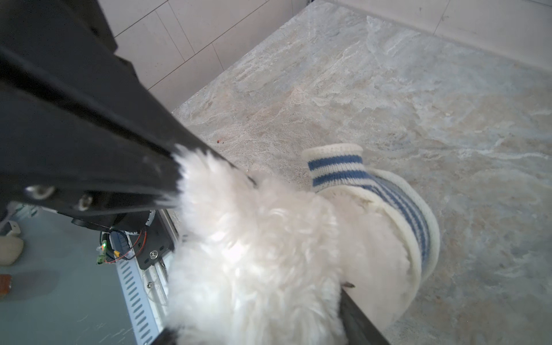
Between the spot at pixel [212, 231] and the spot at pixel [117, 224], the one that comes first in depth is the spot at pixel [212, 231].
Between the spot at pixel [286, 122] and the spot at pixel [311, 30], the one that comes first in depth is the spot at pixel [286, 122].
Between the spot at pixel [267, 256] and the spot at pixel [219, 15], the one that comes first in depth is the spot at pixel [267, 256].
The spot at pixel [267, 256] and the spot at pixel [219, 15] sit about 69 cm from each other.
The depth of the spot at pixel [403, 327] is 26 cm.
